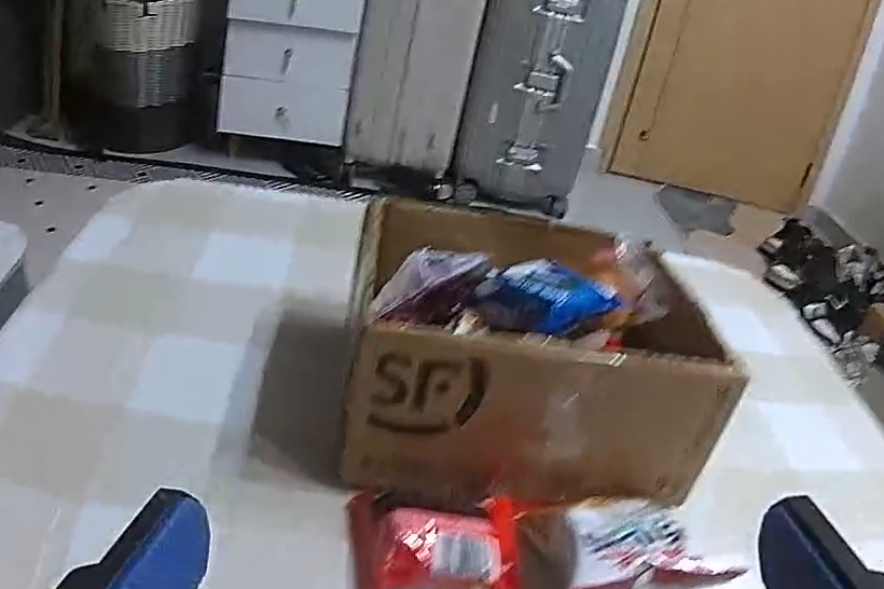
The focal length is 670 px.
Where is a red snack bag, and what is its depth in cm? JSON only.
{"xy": [403, 545], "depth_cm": 32.7}
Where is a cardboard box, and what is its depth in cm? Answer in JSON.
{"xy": [451, 419], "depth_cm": 36.1}
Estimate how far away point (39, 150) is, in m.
1.591
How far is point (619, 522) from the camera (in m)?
0.339
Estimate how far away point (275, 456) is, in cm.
37.7
